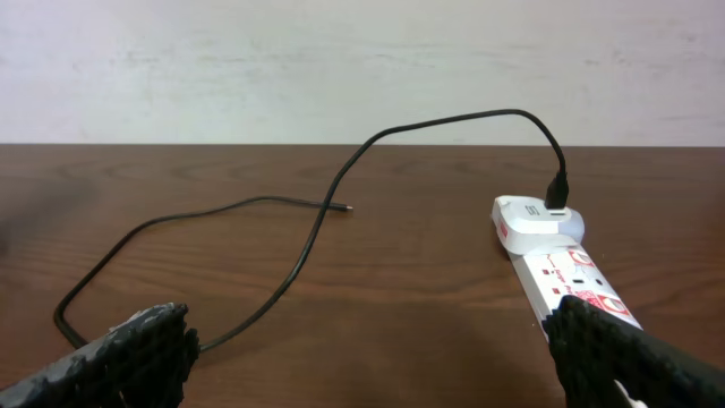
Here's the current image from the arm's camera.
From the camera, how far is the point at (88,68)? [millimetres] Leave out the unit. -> 579
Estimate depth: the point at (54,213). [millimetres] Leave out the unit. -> 458
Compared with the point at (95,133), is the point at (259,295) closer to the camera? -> yes
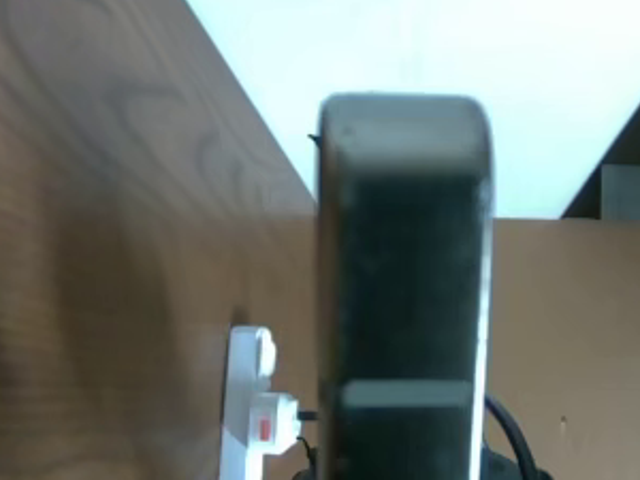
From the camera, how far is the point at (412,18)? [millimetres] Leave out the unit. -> 495
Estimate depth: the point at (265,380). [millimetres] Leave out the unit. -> 611
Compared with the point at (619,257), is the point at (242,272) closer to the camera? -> yes
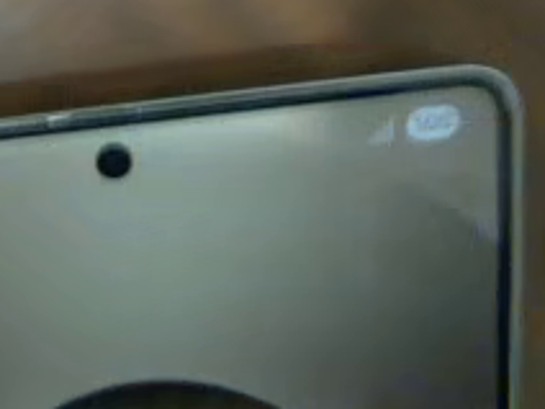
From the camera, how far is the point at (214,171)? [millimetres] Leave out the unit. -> 89
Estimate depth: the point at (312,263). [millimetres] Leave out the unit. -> 94
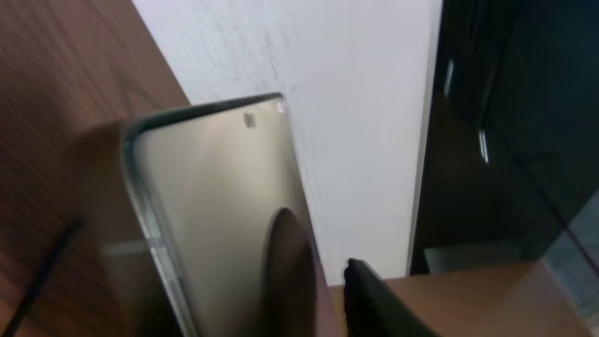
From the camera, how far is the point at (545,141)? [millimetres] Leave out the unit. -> 629
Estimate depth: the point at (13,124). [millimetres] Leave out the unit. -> 202
